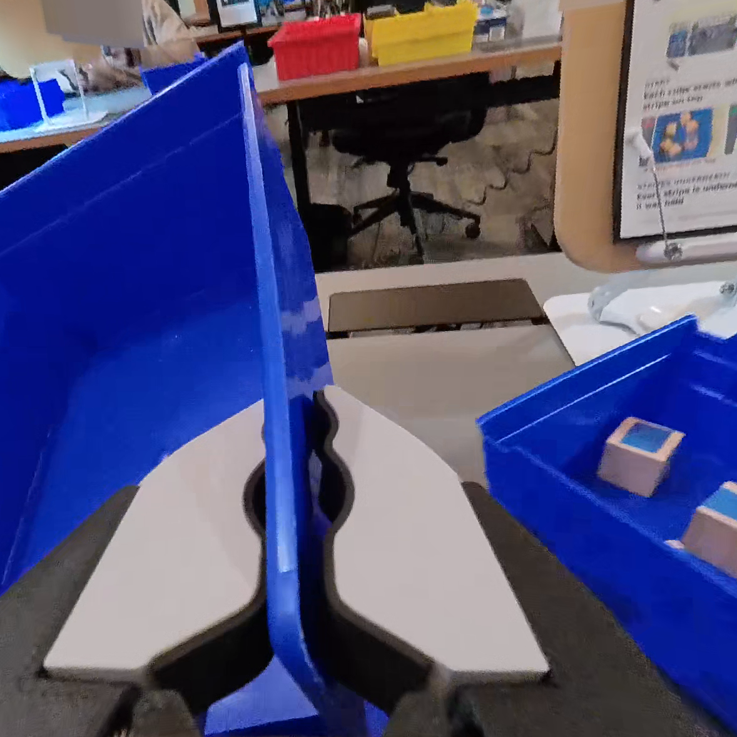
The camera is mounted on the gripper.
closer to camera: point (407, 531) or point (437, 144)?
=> point (407, 531)
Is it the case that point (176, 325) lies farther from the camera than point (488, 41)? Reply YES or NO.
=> NO
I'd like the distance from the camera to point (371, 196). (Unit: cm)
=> approximately 313.7 centimetres
